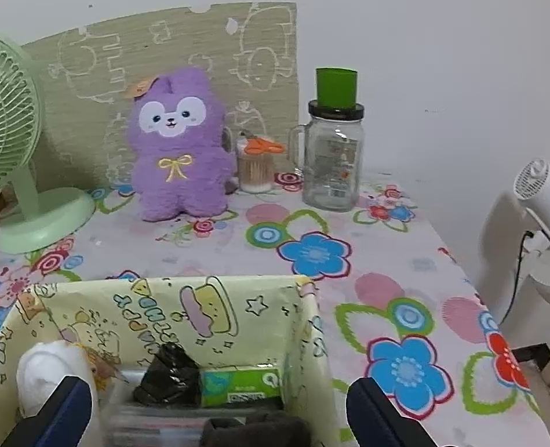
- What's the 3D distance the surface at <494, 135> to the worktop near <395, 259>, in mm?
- 421 millimeters
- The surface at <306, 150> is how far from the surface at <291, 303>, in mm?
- 285 millimeters
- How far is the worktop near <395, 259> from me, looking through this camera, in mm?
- 390 millimeters
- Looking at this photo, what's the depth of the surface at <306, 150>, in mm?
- 459 millimeters
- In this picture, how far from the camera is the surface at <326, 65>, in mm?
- 515 millimeters
